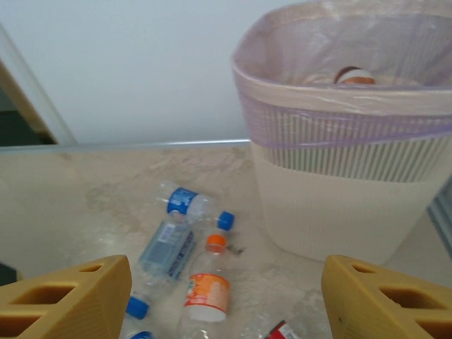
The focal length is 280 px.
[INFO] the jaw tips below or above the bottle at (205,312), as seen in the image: above
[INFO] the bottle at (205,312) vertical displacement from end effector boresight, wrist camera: 248 millimetres down
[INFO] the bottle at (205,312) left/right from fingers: 27 millimetres left
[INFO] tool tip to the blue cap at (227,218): 374 millimetres
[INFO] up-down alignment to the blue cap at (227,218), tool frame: 212 millimetres down
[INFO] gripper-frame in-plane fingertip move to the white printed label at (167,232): 94 millimetres left, 216 millimetres down
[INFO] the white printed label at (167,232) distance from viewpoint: 438 millimetres
